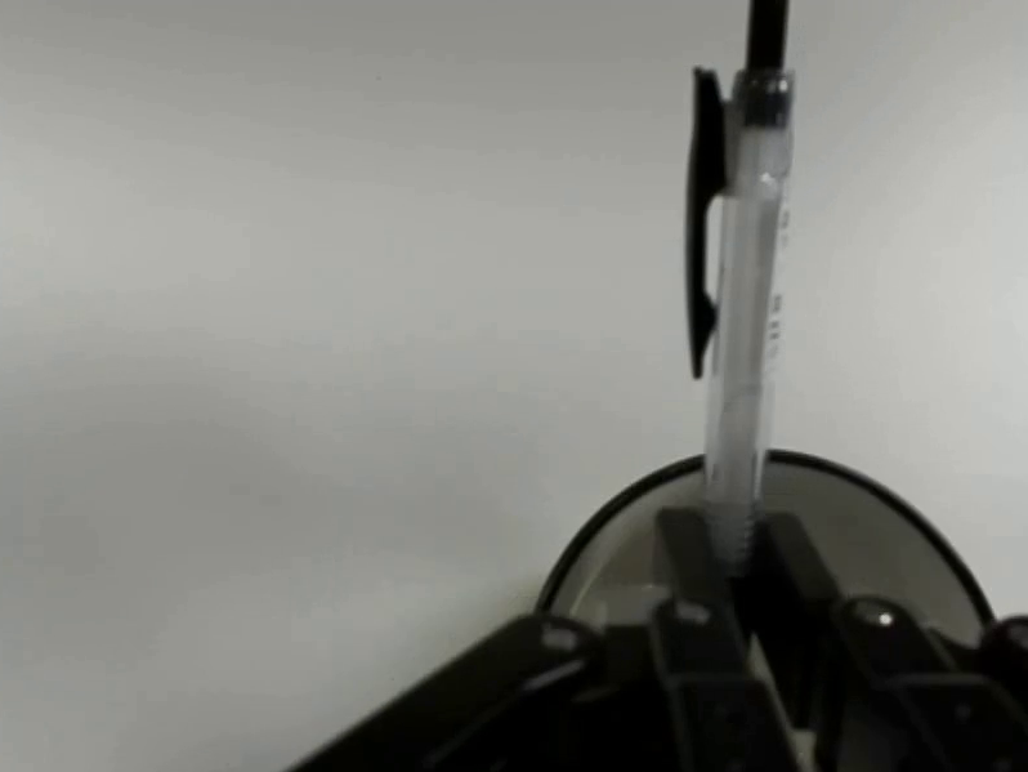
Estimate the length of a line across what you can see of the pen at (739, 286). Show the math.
Actual span ≈ 1.4 cm
Edge pixels: (687, 283), (777, 289)
Span in the image = √((777 - 687)² + (289 - 283)²) = 90 px
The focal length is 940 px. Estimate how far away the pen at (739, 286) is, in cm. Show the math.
Distance = focal length · actual span / span in the image = 940 · 1.4 / 90 = 14.6 cm
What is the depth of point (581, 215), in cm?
28.4
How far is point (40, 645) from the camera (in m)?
0.24
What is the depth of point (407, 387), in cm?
26.5
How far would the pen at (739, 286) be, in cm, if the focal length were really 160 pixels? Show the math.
Distance = focal length · actual span / span in the image = 160 · 1.4 / 90 = 2.5 cm
